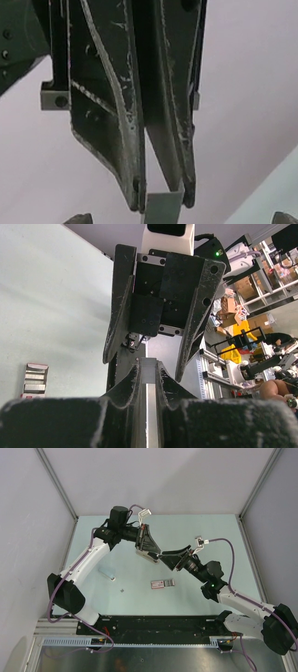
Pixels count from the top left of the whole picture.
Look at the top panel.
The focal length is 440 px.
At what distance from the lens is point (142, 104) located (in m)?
0.18

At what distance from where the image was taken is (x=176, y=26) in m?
0.18

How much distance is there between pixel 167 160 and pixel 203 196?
0.63 meters

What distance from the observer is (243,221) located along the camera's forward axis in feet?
2.33

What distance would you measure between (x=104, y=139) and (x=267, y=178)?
0.61 meters

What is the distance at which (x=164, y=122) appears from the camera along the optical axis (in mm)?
166

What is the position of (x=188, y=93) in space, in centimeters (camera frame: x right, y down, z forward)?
(1.6, -0.7, 16.9)

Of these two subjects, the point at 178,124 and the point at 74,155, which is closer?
the point at 178,124

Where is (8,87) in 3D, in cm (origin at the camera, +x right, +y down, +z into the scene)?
(-9.9, -1.6, 32.2)

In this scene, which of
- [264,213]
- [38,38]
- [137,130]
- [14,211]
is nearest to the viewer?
[137,130]

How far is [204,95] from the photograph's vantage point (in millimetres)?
753

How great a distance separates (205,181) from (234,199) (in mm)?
66

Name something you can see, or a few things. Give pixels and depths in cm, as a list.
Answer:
- short grey strip (163, 215): 15.1 cm

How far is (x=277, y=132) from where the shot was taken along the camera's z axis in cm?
77.2

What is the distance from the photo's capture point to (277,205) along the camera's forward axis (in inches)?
26.26

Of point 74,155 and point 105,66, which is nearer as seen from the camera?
point 105,66

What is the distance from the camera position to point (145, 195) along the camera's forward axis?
151mm
